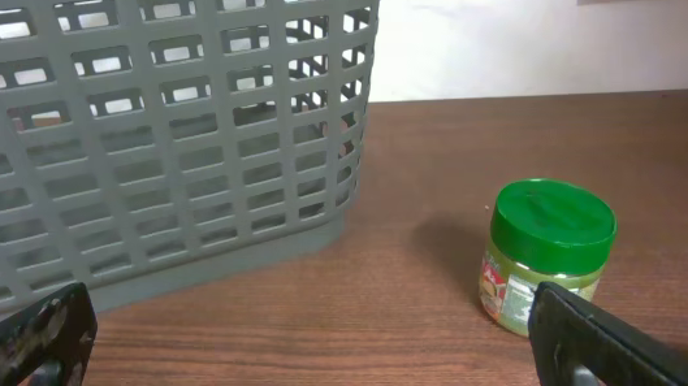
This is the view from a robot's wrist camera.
To reach the basket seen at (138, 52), the hand has to go left.
The vertical component of the basket's offset from the gripper axis, in the wrist image, is 3 cm up.
The z-distance from the camera to the basket is 21 cm.
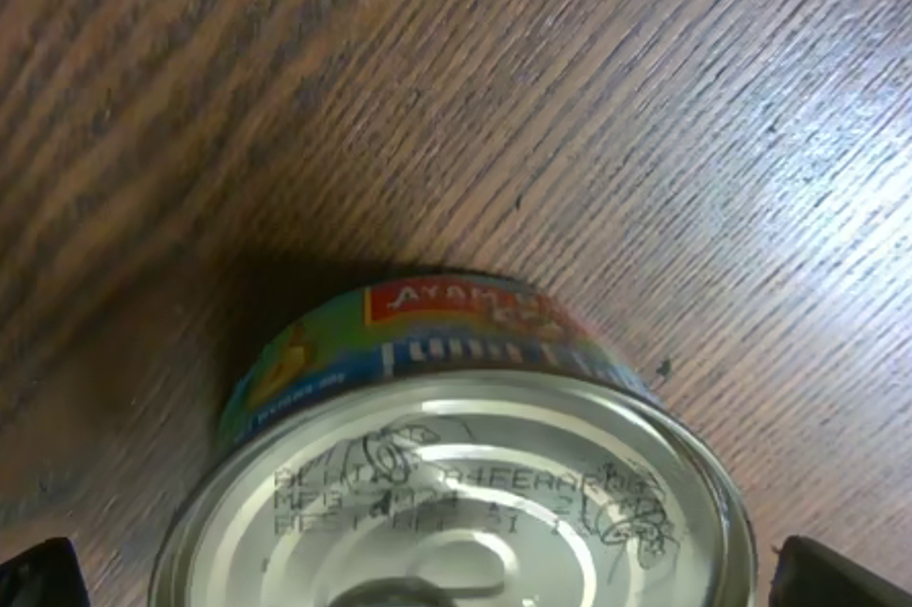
The z-distance from the camera to the tuna can is 8 cm.
